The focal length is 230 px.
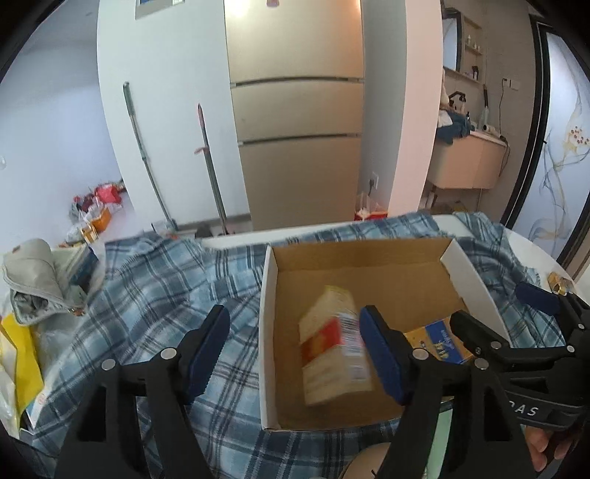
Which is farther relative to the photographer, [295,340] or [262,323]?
[295,340]

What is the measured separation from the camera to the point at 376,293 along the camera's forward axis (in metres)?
0.240

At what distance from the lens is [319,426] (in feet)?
0.449

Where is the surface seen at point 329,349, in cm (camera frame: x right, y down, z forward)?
(2.5, 7.3, 15.0)

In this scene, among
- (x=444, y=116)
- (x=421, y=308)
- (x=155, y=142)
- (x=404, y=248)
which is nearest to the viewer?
(x=421, y=308)

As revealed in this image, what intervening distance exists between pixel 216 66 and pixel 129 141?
728 mm

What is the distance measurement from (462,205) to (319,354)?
92.89 inches

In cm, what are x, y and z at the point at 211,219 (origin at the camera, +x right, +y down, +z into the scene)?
(-61.6, -21.9, 158.9)

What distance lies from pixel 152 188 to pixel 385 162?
1.518 meters

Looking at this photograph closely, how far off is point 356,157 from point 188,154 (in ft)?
3.339

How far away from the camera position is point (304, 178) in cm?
95.0

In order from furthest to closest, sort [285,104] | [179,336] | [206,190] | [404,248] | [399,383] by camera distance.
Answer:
[206,190], [285,104], [404,248], [179,336], [399,383]

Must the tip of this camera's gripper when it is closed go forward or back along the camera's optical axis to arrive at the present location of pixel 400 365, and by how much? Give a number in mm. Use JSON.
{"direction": "back", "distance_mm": 64}

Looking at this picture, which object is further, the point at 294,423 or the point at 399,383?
the point at 294,423

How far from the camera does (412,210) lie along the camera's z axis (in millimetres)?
1282

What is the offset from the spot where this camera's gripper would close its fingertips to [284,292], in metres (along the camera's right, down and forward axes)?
(-0.011, 0.013, 0.116)

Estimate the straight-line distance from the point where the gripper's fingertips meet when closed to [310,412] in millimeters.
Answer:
100

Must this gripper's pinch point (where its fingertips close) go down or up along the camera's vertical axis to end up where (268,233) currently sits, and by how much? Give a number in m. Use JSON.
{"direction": "up", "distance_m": 0.057}

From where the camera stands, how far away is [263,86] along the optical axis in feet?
2.194

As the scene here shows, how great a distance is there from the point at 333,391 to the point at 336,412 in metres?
0.041

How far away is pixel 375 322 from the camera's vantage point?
94mm

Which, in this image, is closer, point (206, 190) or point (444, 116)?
point (444, 116)

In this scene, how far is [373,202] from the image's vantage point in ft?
4.179

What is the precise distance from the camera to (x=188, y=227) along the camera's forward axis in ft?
5.231

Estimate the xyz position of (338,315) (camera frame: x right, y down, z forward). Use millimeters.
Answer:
(32, 49, 158)

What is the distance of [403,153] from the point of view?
1007 millimetres

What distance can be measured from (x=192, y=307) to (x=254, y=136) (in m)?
0.761
